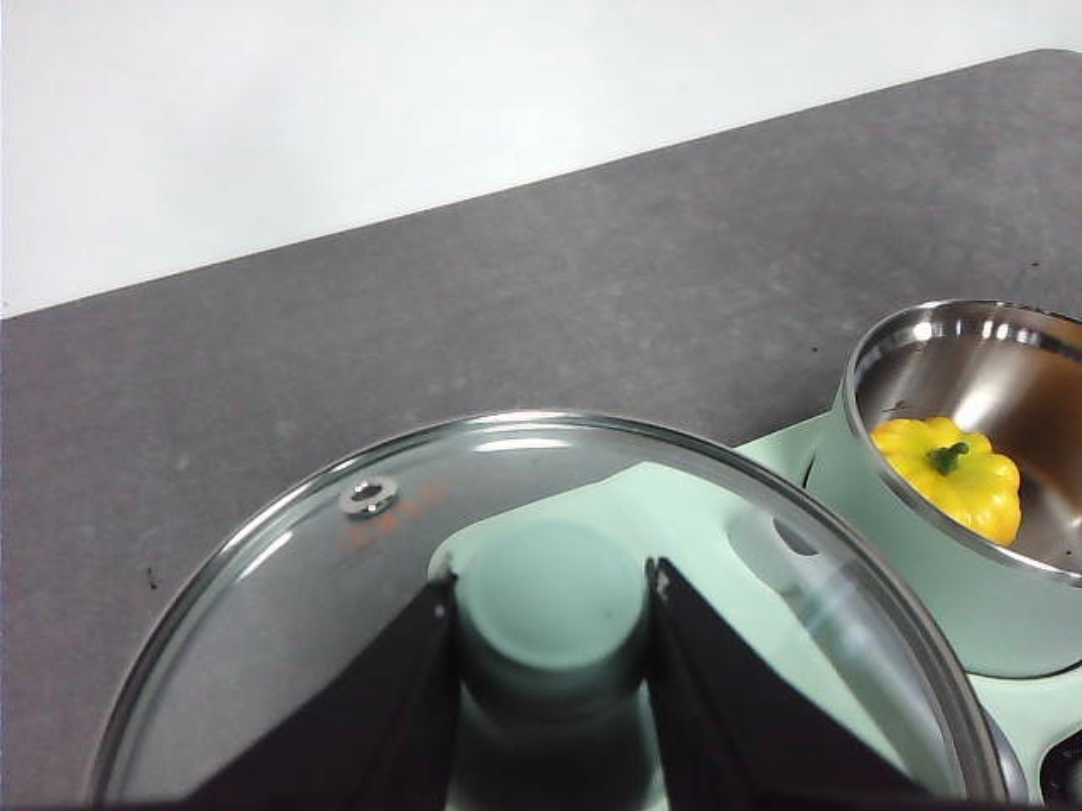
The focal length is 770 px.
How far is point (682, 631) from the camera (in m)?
0.095
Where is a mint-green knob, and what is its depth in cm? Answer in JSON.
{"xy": [553, 592], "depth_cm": 11.1}
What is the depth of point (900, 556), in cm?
31.9
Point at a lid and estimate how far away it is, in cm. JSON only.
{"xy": [673, 490], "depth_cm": 18.4}
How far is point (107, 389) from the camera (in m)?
0.531
